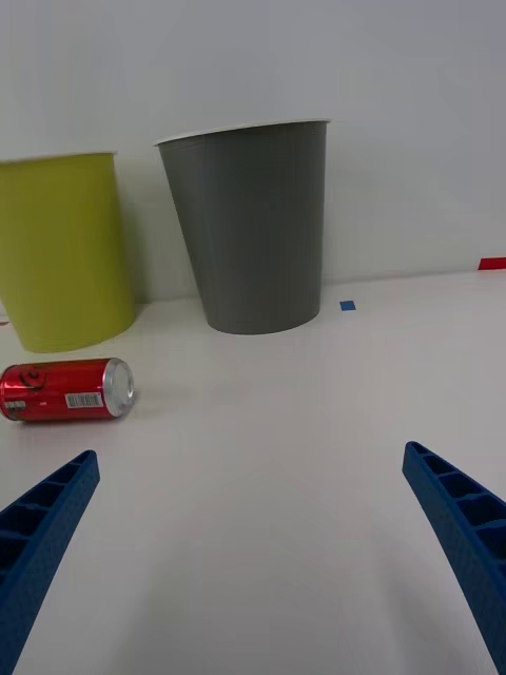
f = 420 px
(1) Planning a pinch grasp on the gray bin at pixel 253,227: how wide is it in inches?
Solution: 6.6
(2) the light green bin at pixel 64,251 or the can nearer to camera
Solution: can
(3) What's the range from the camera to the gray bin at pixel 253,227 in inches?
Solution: 17.5
